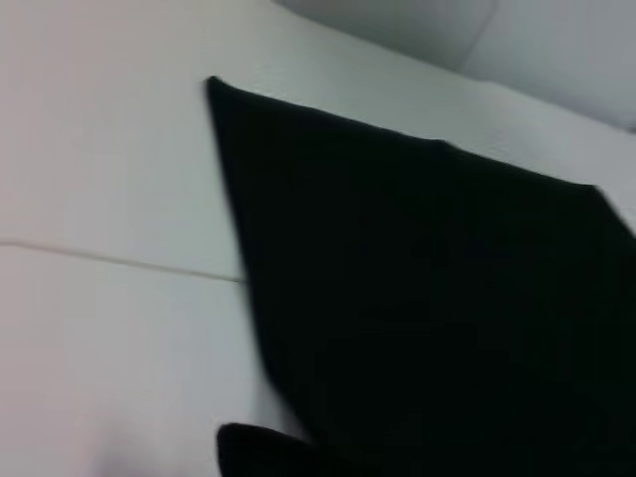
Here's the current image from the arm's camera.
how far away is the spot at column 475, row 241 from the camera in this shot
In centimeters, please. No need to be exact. 53 cm
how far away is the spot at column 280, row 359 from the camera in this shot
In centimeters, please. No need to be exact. 33 cm
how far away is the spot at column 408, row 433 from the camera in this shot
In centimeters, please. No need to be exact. 33 cm
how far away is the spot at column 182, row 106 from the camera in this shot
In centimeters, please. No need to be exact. 50 cm
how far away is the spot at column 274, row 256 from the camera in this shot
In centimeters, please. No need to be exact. 39 cm
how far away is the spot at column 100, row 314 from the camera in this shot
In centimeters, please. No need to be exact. 31 cm
